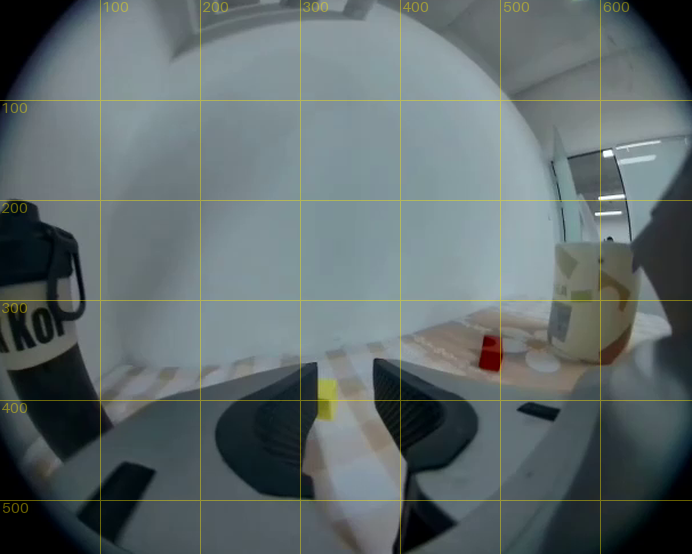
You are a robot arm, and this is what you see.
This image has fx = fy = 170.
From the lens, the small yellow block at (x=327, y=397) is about 6 inches away.
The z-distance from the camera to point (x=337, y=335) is 11 inches.
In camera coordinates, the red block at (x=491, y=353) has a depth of 7 inches.
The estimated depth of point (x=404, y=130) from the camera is 12 inches.
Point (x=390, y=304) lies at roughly 13 inches from the camera.
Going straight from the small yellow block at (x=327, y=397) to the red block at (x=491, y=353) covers 9 inches.
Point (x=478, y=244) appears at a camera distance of 16 inches.
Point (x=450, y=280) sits 15 inches from the camera.
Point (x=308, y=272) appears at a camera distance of 10 inches.
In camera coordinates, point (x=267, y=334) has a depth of 10 inches.
